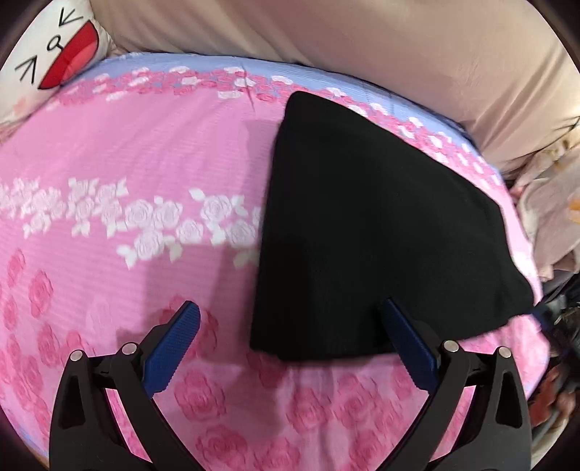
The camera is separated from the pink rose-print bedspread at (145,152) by 16.8 centimeters.
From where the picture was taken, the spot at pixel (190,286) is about 12.5 centimeters away.
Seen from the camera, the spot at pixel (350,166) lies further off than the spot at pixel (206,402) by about 6.5 centimeters.
